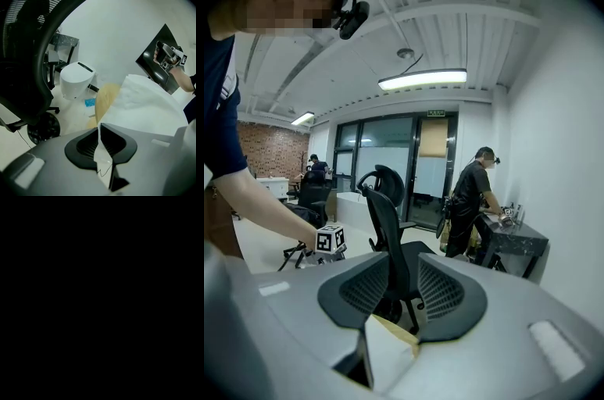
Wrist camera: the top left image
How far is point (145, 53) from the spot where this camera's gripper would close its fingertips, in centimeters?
81.1

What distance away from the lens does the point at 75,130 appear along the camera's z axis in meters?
0.721

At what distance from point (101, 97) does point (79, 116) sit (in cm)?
74.0

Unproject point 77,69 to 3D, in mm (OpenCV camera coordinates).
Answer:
(-296, -406, 756)

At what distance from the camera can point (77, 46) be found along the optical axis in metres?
0.799

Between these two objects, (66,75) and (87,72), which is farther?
(87,72)

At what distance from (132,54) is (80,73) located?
943 mm

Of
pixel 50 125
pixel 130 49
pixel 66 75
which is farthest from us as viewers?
pixel 130 49

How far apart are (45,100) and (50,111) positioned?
0.568 metres

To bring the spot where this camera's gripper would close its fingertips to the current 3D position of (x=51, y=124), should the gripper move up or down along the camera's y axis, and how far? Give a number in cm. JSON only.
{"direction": "down", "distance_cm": 20.3}

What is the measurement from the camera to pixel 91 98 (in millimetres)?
1217

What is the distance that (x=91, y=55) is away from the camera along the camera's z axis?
90.2 cm

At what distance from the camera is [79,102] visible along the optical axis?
1.012 meters

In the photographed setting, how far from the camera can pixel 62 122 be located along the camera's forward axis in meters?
0.692

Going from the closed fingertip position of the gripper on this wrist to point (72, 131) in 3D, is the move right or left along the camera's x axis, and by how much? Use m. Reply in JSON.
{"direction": "left", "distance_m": 0.348}

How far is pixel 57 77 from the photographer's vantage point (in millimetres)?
1051

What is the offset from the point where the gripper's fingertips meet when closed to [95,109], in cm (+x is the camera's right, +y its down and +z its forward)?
(-1.6, -0.5, 10.8)

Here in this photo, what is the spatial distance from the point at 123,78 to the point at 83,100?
3.040 feet

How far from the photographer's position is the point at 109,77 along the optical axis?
116.2 cm

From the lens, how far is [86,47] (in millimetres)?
803

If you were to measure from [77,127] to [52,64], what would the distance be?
79.9 cm

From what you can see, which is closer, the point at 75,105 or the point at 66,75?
the point at 66,75

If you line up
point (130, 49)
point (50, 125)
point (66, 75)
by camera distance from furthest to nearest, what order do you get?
1. point (130, 49)
2. point (66, 75)
3. point (50, 125)

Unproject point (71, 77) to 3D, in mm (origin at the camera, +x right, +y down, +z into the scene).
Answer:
(-317, -251, 638)

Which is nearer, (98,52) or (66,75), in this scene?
(66,75)

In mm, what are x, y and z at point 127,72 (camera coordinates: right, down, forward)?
(585, -506, 1020)

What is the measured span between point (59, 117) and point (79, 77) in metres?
0.607
